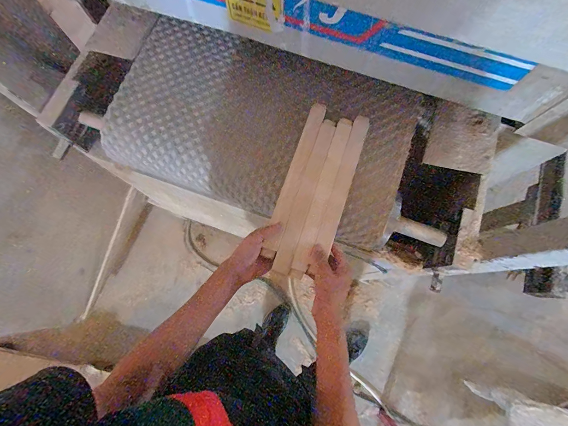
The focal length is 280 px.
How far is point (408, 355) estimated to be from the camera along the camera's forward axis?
1.363 metres

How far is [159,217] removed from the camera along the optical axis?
1.492m

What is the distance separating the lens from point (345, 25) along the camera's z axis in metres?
0.451

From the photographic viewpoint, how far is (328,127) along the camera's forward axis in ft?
1.875

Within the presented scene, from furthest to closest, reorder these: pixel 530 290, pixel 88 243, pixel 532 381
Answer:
pixel 532 381 → pixel 88 243 → pixel 530 290

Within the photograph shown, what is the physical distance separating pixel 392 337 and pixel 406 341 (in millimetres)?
87

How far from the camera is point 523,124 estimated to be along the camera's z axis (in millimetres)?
520

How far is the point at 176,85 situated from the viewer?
627 millimetres

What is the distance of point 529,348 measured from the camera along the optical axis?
1.308m

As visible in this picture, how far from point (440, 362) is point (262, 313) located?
0.867 m

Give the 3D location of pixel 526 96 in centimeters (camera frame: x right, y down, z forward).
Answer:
(38.7, -18.7, 45.5)

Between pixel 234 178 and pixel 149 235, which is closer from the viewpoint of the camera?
pixel 234 178

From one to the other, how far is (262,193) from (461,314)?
1.279 meters

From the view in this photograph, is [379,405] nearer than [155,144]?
No

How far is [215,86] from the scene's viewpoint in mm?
622

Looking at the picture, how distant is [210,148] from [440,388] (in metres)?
1.452

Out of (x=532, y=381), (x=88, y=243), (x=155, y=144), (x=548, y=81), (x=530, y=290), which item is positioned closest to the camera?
(x=548, y=81)

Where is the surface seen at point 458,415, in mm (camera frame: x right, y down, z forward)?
(751, 870, 1222)

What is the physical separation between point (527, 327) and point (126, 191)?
1827 mm

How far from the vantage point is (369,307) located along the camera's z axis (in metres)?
1.391

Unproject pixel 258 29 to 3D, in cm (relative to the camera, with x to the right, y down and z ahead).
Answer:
(-4.7, -33.8, 52.5)

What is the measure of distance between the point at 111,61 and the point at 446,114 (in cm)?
78.8

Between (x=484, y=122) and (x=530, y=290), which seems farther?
(x=530, y=290)
